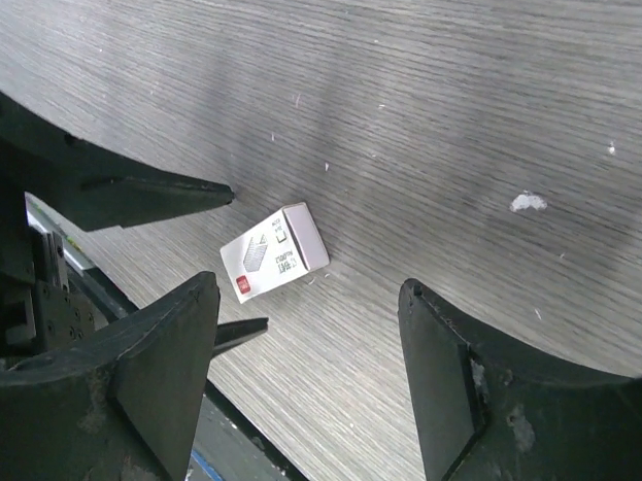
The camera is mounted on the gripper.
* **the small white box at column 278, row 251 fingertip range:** 5.4 centimetres
